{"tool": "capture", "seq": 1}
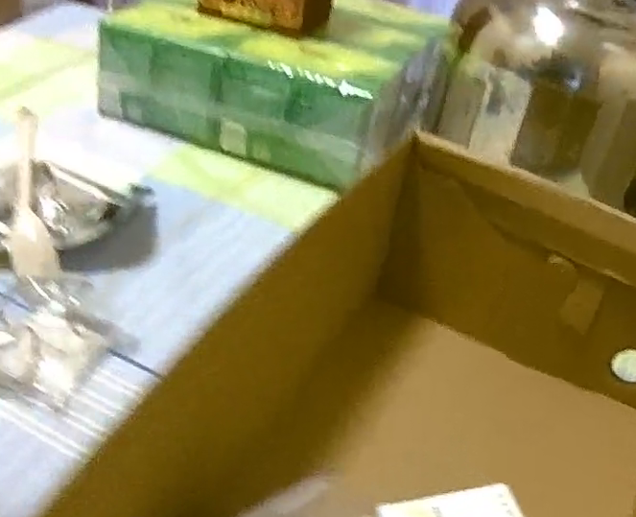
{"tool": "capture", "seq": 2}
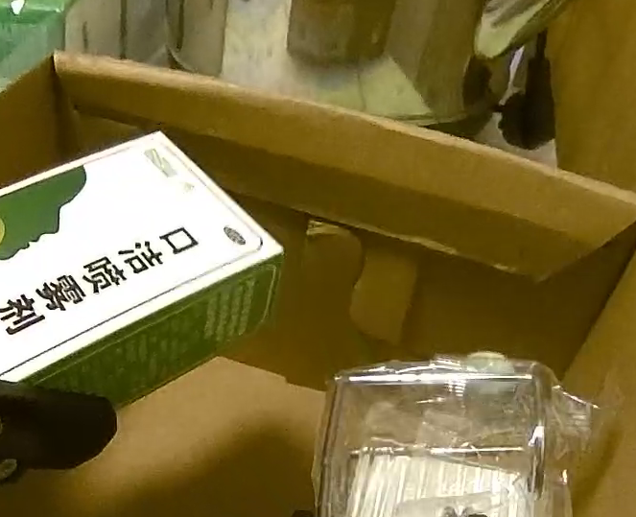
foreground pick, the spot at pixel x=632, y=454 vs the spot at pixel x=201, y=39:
spot at pixel x=632, y=454
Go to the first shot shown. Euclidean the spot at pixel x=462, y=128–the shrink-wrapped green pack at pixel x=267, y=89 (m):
0.165
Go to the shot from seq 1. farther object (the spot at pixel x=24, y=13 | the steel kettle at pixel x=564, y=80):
spot at pixel x=24, y=13
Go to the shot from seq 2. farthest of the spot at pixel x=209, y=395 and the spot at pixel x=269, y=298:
spot at pixel x=209, y=395
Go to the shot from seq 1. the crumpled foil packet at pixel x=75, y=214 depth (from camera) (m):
0.464
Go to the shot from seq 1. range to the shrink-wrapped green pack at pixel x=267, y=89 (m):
0.557
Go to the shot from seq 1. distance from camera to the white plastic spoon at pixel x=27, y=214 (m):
0.444
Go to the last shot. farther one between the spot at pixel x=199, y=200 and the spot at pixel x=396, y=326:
spot at pixel x=396, y=326
